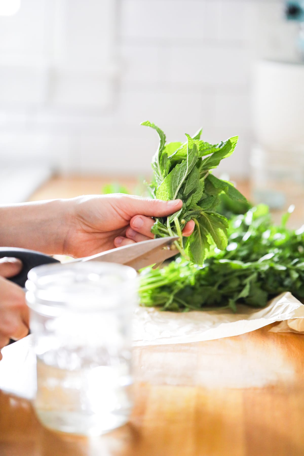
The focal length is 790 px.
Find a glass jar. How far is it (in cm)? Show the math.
Location: (83, 344)
Endpoints: (80, 262), (84, 433)
Apparent size = sqrt((84 - 80)**2 + (433 - 262)**2) = 171 px
True size ~ 13.3 cm
Distance = focal length * true size / apparent size = 790 * 13.3 / 171 = 61.4 cm
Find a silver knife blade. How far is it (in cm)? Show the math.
Location: (138, 253)
Endpoints: (77, 261), (175, 248)
Apparent size = sqrt((175 - 77)**2 + (261 - 248)**2) = 99 px
True size ~ 8.8 cm
Distance = focal length * true size / apparent size = 790 * 8.8 / 99 = 70.2 cm
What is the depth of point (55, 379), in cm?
61.4
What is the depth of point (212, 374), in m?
0.73
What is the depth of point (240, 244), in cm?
94.2
